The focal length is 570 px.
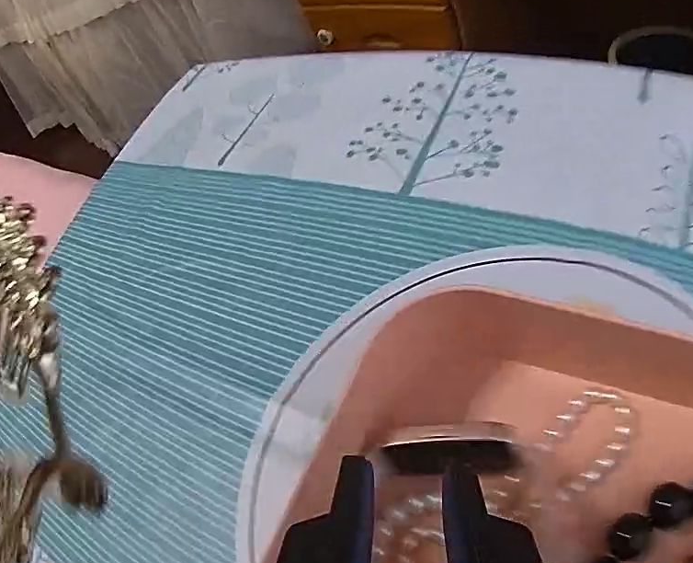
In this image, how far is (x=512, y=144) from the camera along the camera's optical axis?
258 millimetres

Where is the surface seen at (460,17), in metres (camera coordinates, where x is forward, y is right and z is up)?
(0.860, 0.180, 0.448)

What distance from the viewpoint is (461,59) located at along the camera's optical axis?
0.310 metres

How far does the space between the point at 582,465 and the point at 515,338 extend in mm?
48

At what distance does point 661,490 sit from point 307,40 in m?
1.168

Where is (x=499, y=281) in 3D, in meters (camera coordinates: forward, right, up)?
(0.219, 0.061, 0.001)

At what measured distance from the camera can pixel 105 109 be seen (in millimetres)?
1528

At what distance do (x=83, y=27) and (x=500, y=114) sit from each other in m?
1.366

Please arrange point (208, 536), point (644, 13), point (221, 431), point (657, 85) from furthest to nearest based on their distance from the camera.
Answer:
point (644, 13) > point (657, 85) > point (221, 431) > point (208, 536)

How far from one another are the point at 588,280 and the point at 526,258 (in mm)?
28

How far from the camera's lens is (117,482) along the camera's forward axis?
23.4cm

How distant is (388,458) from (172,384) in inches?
4.90

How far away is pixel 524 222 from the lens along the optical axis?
231 mm

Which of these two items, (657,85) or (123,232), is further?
(123,232)

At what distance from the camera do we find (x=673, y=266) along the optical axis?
0.194 metres

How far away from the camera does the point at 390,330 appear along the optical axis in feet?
0.561

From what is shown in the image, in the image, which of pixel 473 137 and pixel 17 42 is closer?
pixel 473 137

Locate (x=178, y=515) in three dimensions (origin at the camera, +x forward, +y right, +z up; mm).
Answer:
(213, -72, -95)

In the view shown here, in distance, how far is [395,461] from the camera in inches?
6.76

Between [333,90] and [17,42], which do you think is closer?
[333,90]

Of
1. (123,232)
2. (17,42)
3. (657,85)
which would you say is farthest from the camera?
(17,42)

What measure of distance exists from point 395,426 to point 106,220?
0.865 ft

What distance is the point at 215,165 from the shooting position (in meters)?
0.335
